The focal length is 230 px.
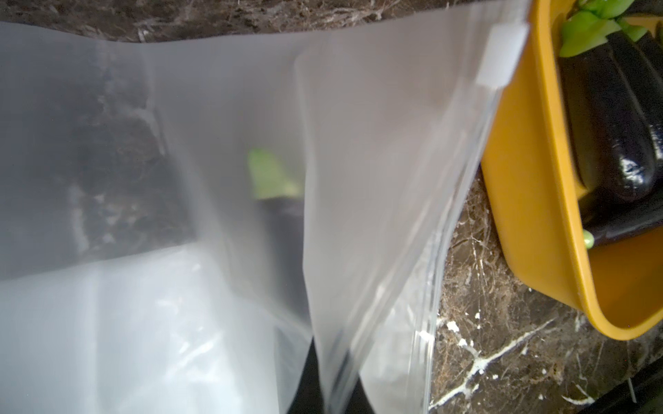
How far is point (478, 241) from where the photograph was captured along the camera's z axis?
215 millimetres

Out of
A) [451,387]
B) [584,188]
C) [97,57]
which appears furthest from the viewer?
[584,188]

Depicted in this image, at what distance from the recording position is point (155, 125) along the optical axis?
0.146 meters

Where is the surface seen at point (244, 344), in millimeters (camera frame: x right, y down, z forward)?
(-57, 95, 163)

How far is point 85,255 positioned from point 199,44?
141 millimetres

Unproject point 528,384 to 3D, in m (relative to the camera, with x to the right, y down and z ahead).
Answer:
(0.213, 0.181, 0.242)

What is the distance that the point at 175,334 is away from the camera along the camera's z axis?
153 mm

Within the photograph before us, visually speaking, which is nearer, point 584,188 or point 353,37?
point 353,37

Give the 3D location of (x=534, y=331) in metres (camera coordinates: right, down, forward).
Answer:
(0.216, 0.127, 0.240)

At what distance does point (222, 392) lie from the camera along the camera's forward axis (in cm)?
16.1

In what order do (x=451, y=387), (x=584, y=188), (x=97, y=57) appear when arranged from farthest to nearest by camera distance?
(x=584, y=188) → (x=451, y=387) → (x=97, y=57)

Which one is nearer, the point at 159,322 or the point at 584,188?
the point at 159,322

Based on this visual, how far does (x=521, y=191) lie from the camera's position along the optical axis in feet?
0.550

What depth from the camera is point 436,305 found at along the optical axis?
0.206 m

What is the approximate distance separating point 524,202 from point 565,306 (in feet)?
0.580

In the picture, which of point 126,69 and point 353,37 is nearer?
point 126,69

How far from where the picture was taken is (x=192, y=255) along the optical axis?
153 millimetres

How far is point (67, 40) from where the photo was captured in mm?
133

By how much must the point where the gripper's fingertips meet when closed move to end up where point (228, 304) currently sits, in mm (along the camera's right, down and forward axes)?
(-67, 16, 64)

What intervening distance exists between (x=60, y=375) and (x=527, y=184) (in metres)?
0.318

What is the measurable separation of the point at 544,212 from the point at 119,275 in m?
0.277

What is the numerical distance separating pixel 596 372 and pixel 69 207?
520 mm

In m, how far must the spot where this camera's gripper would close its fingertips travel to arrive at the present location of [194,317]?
0.108

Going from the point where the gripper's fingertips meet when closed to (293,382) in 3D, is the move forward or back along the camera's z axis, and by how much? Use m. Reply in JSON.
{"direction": "forward", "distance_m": 0.076}

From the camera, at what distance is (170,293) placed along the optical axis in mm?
151

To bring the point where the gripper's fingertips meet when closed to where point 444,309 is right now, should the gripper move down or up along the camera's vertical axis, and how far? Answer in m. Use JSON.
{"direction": "down", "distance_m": 0.042}

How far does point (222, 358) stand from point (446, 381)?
0.199 meters
